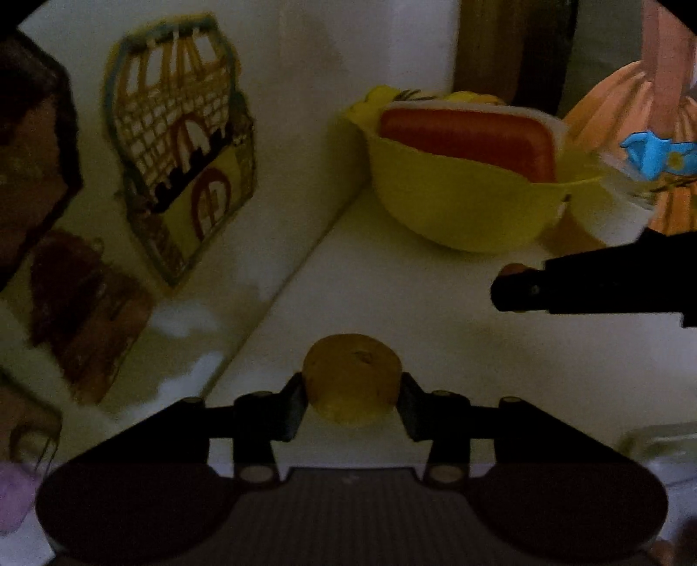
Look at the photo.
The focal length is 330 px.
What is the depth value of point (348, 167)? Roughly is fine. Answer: Somewhere near 0.27 metres.
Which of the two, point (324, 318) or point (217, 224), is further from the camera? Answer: Point (324, 318), I'd say.
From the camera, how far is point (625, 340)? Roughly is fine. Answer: Estimated at 0.20 metres.
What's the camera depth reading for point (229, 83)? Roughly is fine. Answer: Looks like 0.11 metres.
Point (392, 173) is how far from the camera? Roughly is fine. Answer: Around 0.21 metres.
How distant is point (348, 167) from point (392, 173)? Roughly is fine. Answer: Around 0.07 metres, point to point.
